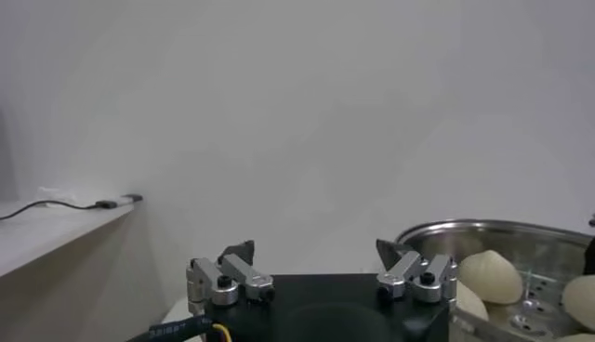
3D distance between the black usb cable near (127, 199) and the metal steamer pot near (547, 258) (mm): 734
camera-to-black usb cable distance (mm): 625
